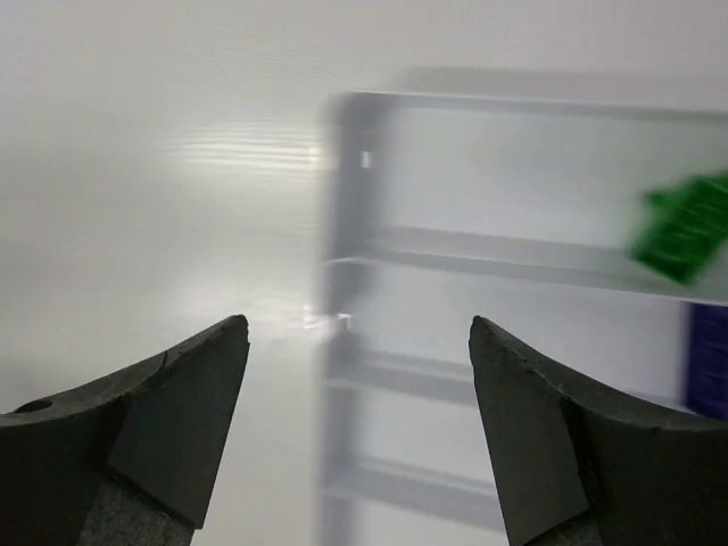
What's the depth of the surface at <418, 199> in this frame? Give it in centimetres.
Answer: 26.7
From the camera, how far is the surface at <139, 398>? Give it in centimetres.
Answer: 8.2
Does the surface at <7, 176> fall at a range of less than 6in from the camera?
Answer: Nope.
